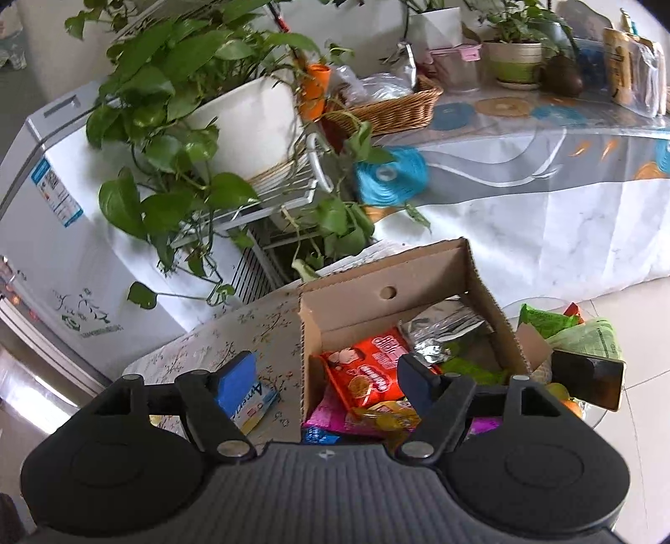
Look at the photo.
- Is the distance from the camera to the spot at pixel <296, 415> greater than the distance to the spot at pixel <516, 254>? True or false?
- false
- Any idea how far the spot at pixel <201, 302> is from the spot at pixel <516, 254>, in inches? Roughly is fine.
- approx. 23 inches
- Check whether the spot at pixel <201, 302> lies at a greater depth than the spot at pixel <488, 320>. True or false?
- true
